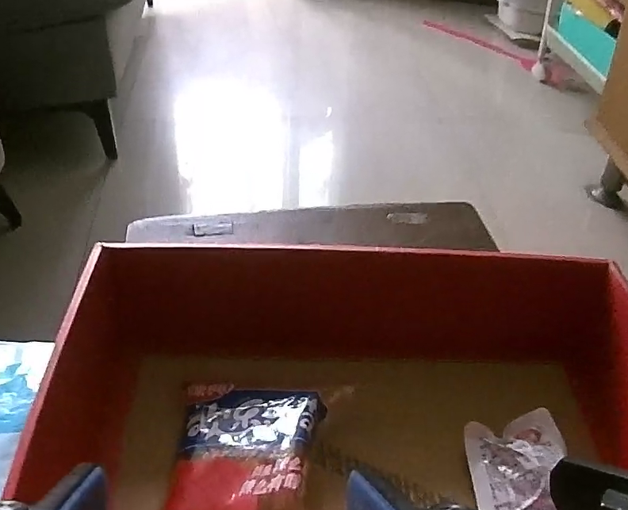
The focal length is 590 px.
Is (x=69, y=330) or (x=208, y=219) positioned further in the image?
(x=208, y=219)

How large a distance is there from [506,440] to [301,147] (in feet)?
2.49

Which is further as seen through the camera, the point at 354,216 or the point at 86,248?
the point at 86,248

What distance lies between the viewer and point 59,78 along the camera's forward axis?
770mm

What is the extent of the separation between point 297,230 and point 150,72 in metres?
0.90

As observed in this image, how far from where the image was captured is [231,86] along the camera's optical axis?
1134 mm

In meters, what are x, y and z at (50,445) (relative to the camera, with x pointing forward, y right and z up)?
(0.199, -0.099, -0.070)

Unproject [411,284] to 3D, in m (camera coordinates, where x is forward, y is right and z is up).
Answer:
(0.297, 0.049, -0.014)

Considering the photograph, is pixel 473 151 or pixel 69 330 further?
pixel 473 151

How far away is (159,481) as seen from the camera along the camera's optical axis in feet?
0.81

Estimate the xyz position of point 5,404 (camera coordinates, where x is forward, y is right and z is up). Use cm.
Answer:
(27.2, -16.0, -7.5)

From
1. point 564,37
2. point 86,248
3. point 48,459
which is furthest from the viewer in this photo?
point 564,37

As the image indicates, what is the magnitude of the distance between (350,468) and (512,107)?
3.454 feet

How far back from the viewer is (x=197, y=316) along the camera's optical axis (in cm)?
30.2

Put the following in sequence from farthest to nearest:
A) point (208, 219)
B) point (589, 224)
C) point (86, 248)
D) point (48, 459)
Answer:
point (589, 224) → point (86, 248) → point (208, 219) → point (48, 459)

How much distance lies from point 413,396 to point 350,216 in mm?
176

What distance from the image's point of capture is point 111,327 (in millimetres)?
280

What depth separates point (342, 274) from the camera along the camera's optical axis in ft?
0.96

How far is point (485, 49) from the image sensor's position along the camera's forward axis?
1.39 meters

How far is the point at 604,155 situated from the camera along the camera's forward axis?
104.8cm

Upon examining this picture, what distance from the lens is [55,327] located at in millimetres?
639

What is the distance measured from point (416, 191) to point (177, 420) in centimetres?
68.0

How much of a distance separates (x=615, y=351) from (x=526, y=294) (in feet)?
0.19
